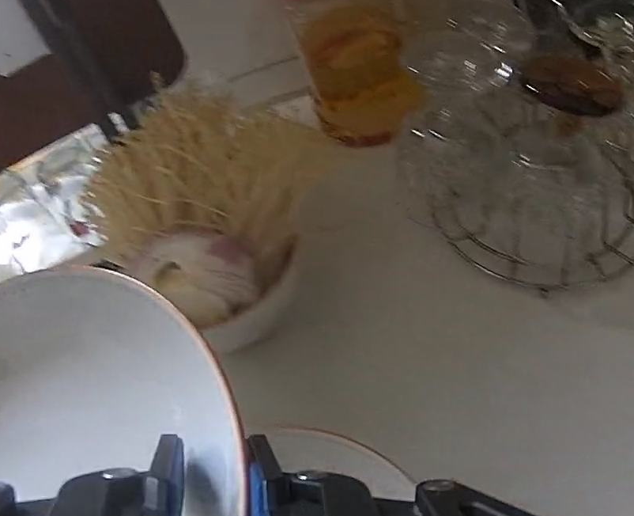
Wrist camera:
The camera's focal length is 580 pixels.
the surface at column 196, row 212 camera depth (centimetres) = 34.5
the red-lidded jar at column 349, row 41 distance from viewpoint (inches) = 17.4
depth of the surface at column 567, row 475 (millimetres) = 272
